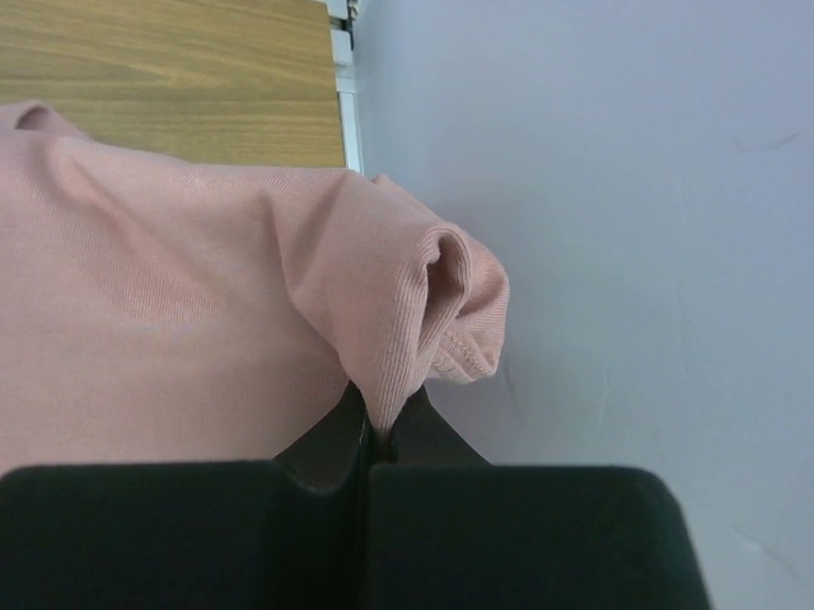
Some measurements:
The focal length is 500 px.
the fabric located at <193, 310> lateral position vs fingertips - left by 71mm
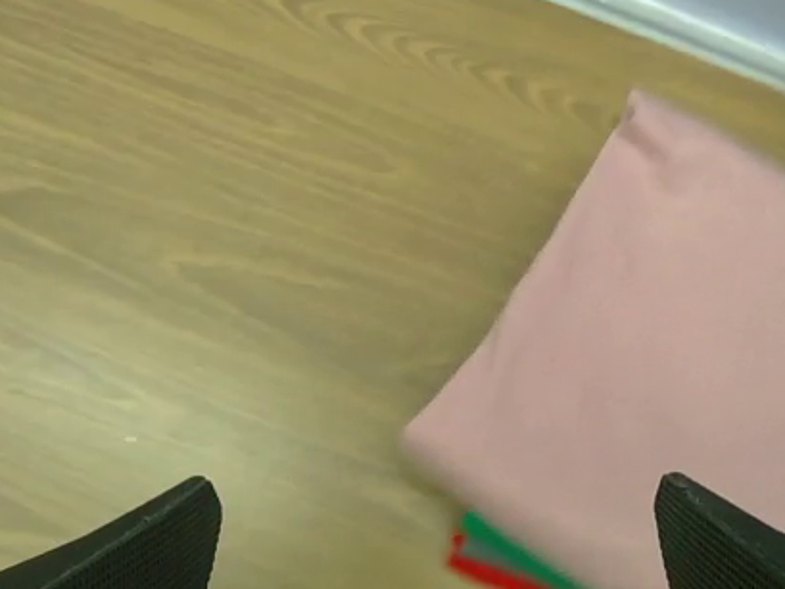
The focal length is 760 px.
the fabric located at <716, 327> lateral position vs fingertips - right by 113mm
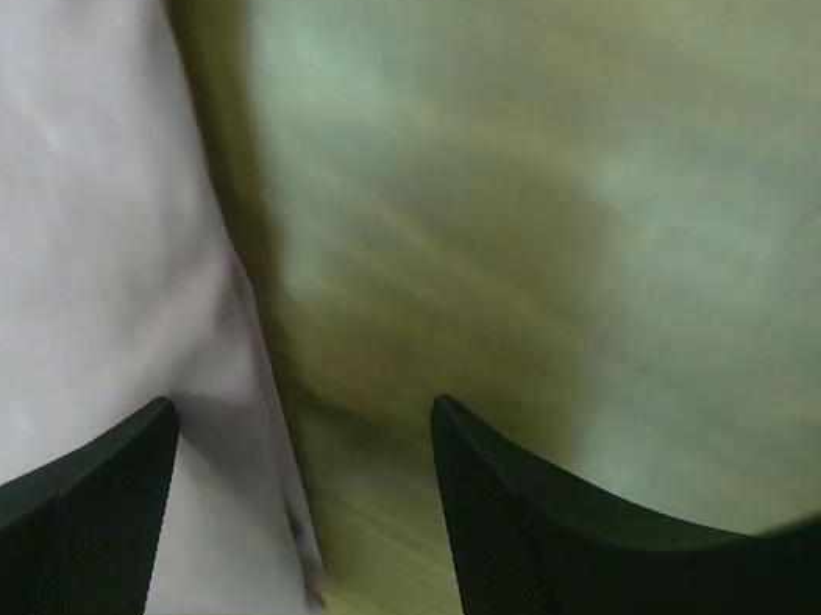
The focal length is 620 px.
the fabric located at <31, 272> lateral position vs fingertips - left by 80mm
